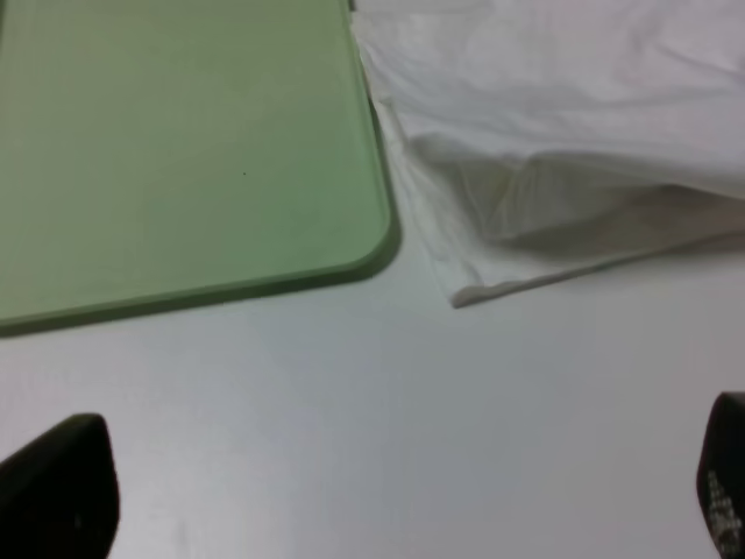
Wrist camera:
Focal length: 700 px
> Would moving the gripper 50cm in its pointing direction leave it still before the tray at pixel 176,153?
No.
> With respect to the gripper, is the tray at pixel 176,153 located on the left or on the right?
Looks like left.
